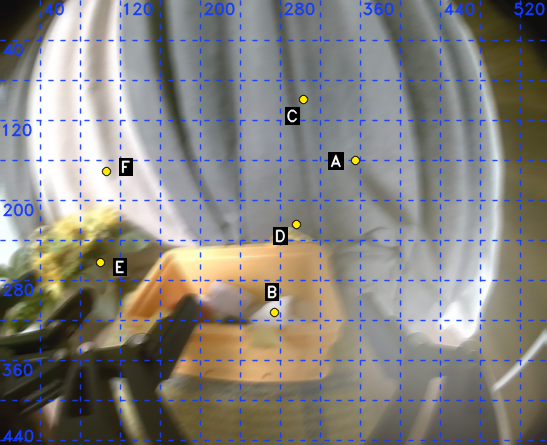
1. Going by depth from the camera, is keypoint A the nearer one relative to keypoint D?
Yes
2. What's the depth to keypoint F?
Relative to the camera, keypoint F sits at a depth of 349 millimeters.
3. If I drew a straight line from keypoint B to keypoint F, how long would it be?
A string stretched from keypoint B to keypoint F would measure 472 millimeters.
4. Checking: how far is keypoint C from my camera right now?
Measured from the camera, keypoint C is 328 millimeters away.
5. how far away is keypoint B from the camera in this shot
The camera sees keypoint B at a depth of 322 millimeters.
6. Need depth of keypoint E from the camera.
Seen from the camera, keypoint E lies at a depth of 339 millimeters.
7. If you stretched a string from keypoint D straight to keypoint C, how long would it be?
The estimated distance from keypoint C to keypoint D is 239 millimeters.
